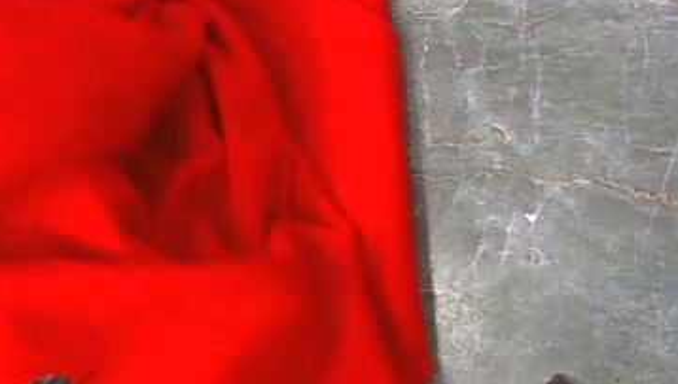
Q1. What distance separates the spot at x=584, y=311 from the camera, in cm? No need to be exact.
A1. about 24 centimeters

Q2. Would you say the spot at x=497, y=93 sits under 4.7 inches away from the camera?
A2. nope

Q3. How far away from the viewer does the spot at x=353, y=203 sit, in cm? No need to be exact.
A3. about 27 centimeters

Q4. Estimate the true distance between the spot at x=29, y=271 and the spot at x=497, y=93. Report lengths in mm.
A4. about 154 millimeters

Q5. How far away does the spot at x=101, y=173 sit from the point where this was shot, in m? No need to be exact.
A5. about 0.25 meters

